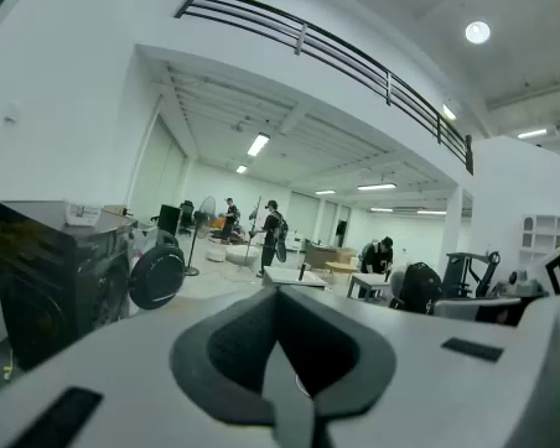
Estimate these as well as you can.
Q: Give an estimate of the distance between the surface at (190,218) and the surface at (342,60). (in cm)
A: 524
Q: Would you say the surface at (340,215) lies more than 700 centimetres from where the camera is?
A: no
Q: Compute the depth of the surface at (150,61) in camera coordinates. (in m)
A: 1.35
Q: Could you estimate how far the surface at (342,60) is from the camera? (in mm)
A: 1786
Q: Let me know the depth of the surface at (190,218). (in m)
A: 5.19
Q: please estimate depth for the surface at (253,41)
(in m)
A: 1.37
